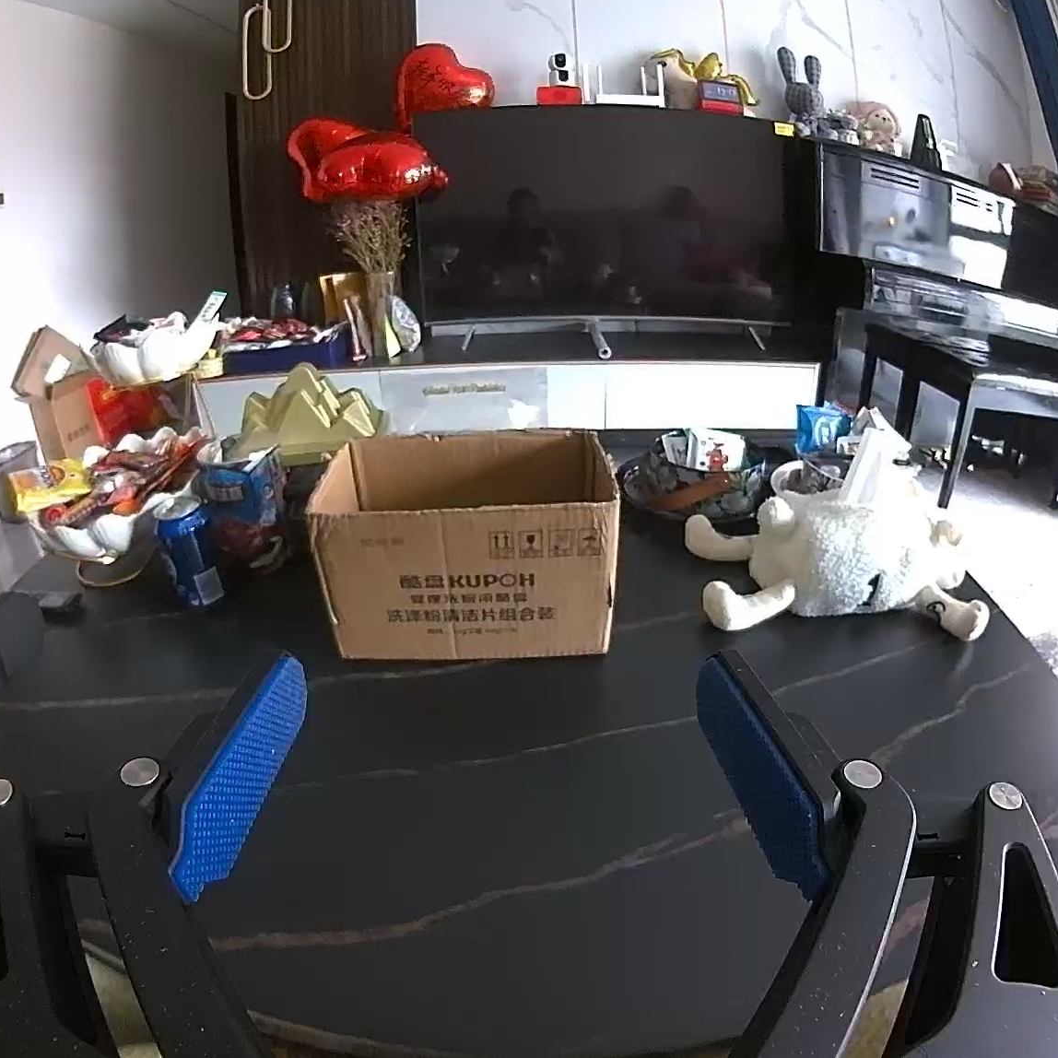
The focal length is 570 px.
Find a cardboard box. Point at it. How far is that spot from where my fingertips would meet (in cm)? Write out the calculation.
Where the fingertips would meet: pixel (506, 651), depth ~ 12.9 cm
Cardboard box: pixel (448, 544), depth ~ 42.0 cm
Ahead = object depth - fingertip depth = 42.0 - 12.9 = 29.1 cm
Right of the fingertips ~ -4.1 cm
Down from the fingertips ~ 0.0 cm
Straight-line distance = sqrt(ahead**2 + right**2 + down**2) = sqrt(29.1**2 + (-4.1)**2 + 0.0**2) = 29.4 cm
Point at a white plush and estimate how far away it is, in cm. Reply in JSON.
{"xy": [822, 557], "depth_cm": 45.9}
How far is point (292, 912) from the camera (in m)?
0.26
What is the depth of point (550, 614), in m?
0.45
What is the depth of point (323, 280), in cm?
172.8
